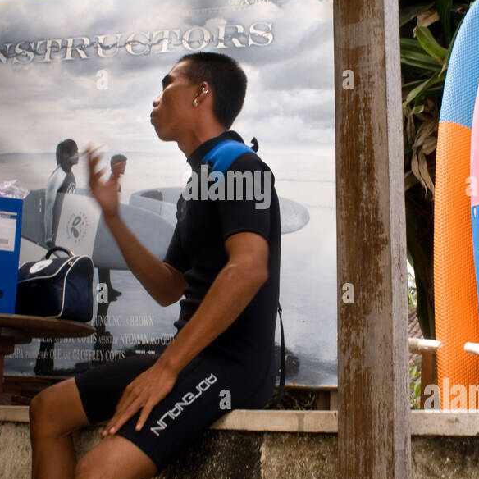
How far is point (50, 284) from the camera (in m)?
3.430
